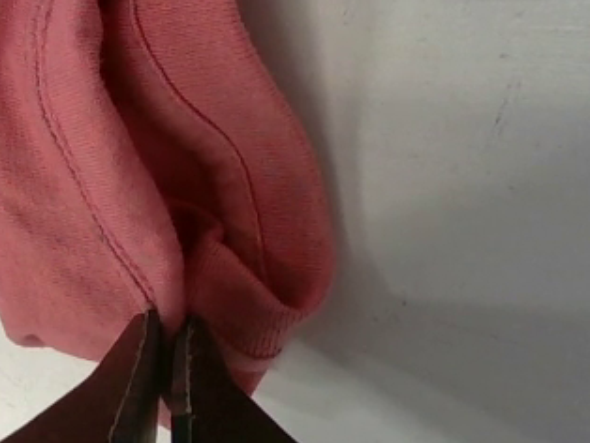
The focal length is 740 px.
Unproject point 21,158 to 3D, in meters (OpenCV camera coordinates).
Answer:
(-0.056, -0.013, 0.146)

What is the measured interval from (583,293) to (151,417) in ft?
0.23

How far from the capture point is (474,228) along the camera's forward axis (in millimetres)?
124

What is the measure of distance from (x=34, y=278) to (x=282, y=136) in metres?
0.07

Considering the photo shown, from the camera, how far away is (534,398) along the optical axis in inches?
5.02

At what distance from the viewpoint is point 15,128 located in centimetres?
14.4

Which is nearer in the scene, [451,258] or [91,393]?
[91,393]

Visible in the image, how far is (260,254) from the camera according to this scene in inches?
5.55

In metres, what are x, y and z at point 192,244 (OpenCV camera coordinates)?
(-0.020, 0.005, 0.141)

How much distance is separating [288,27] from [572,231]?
0.186ft

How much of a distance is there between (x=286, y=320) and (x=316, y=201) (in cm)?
2.3

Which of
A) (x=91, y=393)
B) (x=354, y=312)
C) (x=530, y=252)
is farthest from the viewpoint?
(x=354, y=312)

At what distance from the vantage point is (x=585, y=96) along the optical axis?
109 millimetres

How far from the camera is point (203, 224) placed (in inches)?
5.55

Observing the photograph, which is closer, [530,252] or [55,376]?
[530,252]

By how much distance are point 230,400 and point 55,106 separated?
0.231ft

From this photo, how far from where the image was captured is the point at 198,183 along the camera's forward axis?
0.14m

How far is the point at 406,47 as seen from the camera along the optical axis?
11.9 cm

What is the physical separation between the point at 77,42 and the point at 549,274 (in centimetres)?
8.9

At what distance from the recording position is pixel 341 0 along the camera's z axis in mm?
122

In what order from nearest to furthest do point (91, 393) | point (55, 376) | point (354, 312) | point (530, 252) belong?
1. point (91, 393)
2. point (530, 252)
3. point (354, 312)
4. point (55, 376)

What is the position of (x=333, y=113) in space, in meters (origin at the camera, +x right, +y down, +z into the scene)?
(0.006, -0.019, 0.130)

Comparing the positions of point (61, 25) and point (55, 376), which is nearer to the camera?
point (61, 25)
